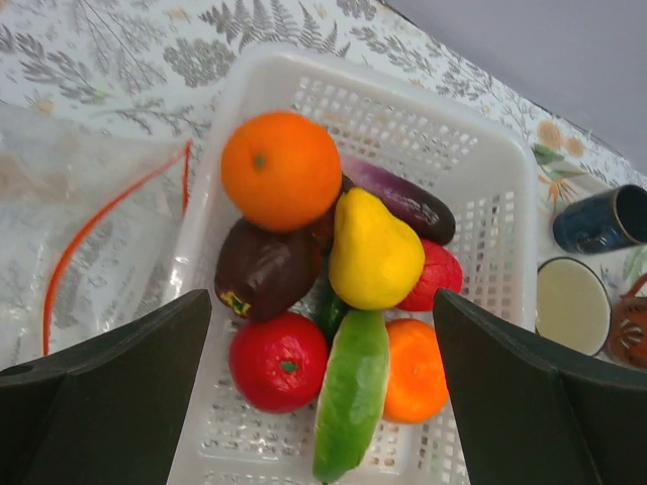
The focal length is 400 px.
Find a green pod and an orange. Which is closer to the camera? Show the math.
Green pod: pixel (356, 381), depth ≈ 28.0 cm
Orange: pixel (279, 162), depth ≈ 22.3 cm
Comparison: 22.3 < 28.0
Closer to the camera: orange
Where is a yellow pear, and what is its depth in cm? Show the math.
Location: (376, 265)
Edge pixels: (371, 309), (383, 204)
Span in pixels = √((383 - 371)² + (309 - 204)²) = 106 px
True span ≈ 7.9 cm
Distance from the camera = focal length · true span / span in pixels = 400 · 7.9 / 106 = 29.8 cm
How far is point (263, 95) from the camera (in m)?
0.31
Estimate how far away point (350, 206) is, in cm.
28.9
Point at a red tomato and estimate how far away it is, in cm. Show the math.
Location: (277, 354)
Edge pixels: (233, 377), (327, 351)
Span in pixels = √((327 - 233)² + (377 - 351)²) = 98 px
True span ≈ 7.0 cm
Distance from the camera = focal length · true span / span in pixels = 400 · 7.0 / 98 = 28.6 cm
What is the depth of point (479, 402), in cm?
10.4
